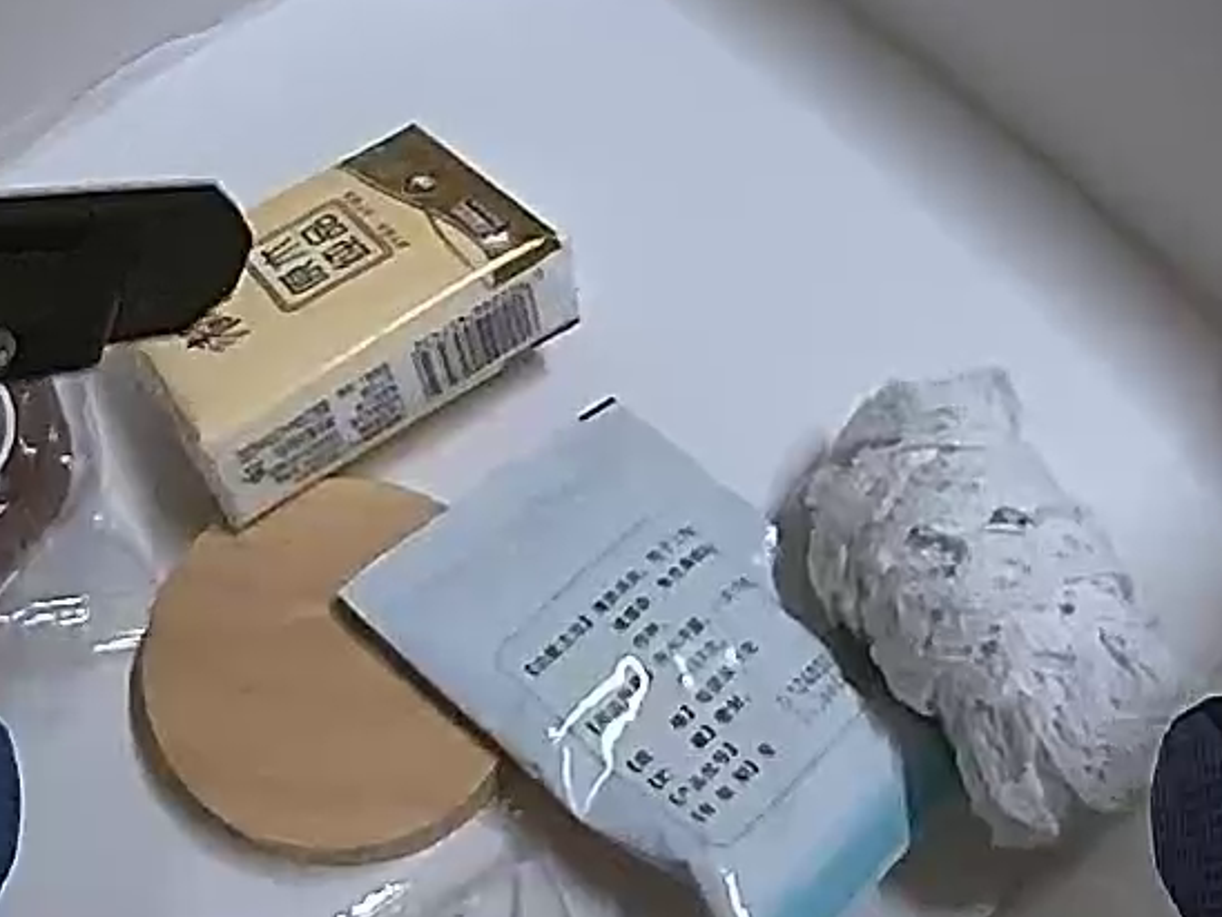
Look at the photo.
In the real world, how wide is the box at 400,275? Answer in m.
About 0.051 metres across.
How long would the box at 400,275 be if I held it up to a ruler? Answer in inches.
Probably 3.0 inches.
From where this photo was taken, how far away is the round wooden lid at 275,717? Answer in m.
It's 0.219 metres away.
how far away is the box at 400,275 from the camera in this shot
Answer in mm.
Somewhere near 250 millimetres.
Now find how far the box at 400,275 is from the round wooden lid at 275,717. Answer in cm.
About 8.2 centimetres, straight-line.
